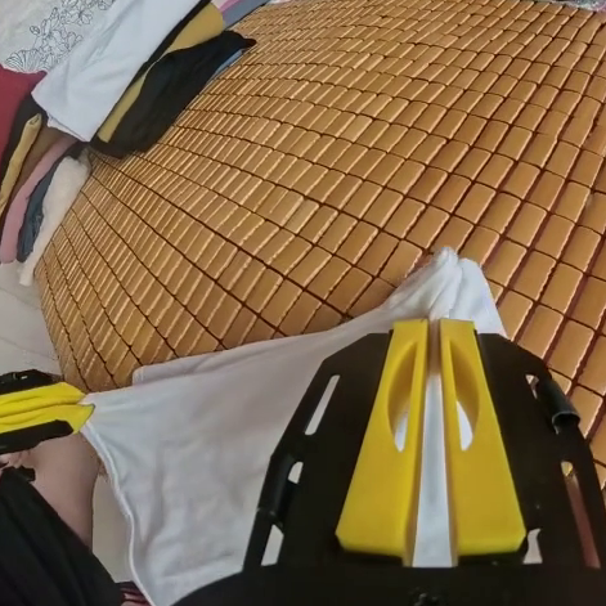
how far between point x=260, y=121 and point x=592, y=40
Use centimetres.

44.7

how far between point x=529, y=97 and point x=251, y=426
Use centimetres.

40.4

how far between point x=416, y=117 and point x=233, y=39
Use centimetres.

49.7

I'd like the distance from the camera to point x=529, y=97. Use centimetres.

28.6

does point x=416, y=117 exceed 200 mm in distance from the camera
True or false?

true

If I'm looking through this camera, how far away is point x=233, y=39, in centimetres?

61.6

